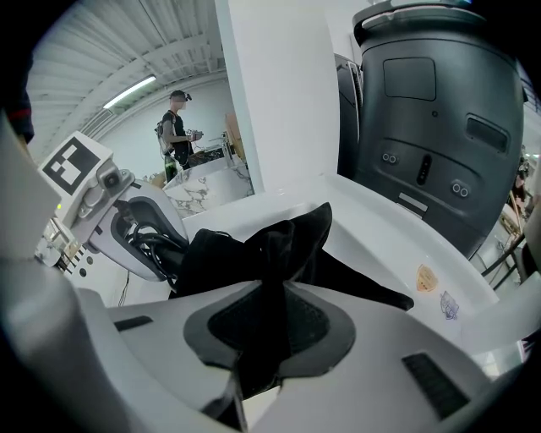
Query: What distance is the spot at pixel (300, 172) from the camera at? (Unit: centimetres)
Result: 32 cm
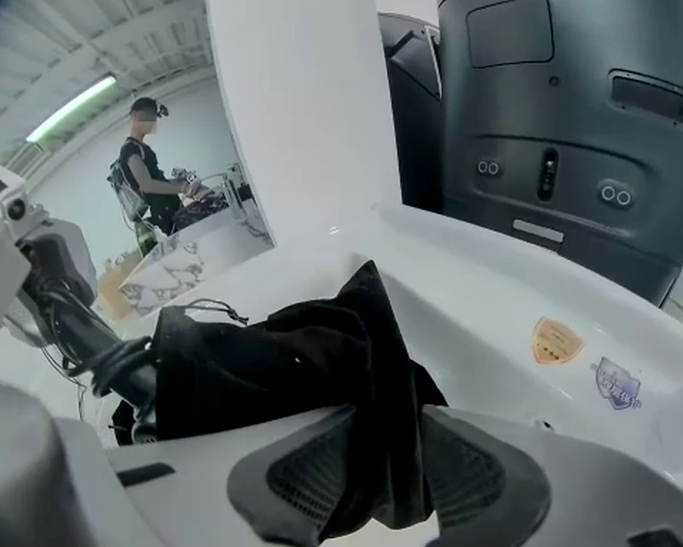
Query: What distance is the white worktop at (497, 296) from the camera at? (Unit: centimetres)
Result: 16 cm
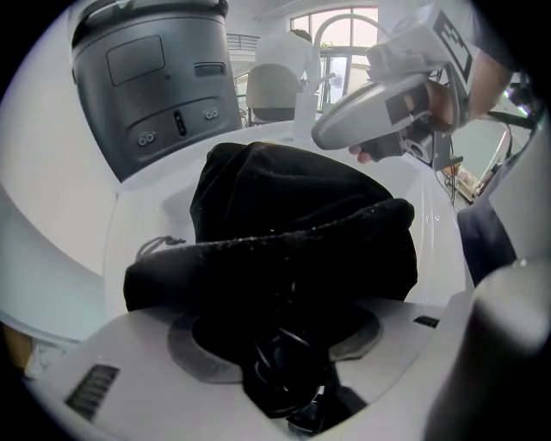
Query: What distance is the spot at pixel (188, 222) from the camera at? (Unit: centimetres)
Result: 19 cm
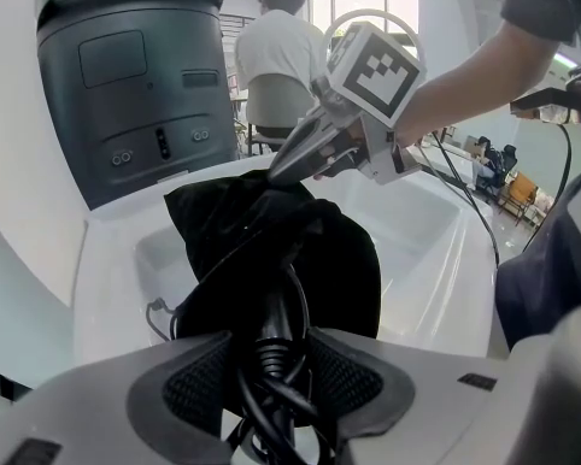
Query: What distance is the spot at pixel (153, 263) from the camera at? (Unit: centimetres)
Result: 22 cm
